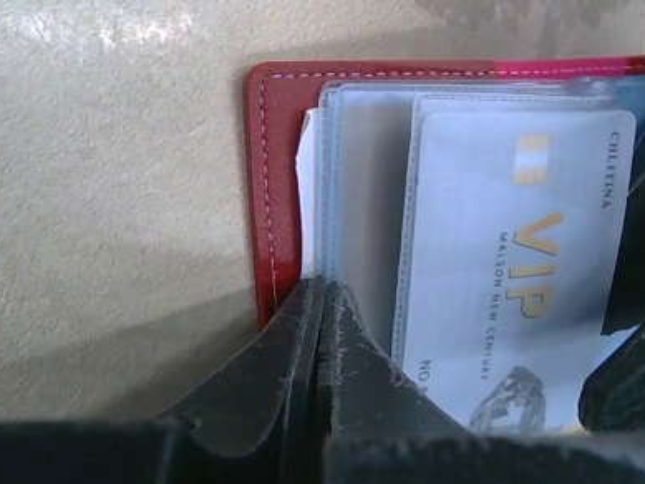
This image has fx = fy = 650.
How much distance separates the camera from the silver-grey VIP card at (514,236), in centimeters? I'd say 14.5 cm.
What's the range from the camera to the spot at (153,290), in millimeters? I'd estimate 130 mm.
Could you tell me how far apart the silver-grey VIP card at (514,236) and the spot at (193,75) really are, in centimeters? Estimated: 7.8 cm.
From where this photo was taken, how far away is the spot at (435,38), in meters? About 0.173 m.
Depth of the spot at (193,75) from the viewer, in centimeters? Roughly 12.9 cm from the viewpoint.
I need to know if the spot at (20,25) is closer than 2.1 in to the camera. no
